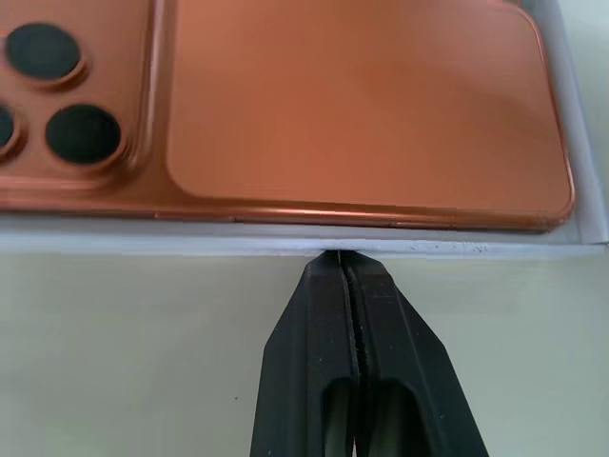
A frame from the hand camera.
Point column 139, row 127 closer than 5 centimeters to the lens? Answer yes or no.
No
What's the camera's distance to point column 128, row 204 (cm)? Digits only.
7.8
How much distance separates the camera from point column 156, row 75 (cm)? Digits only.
8.3
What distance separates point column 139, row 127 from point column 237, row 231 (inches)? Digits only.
1.2
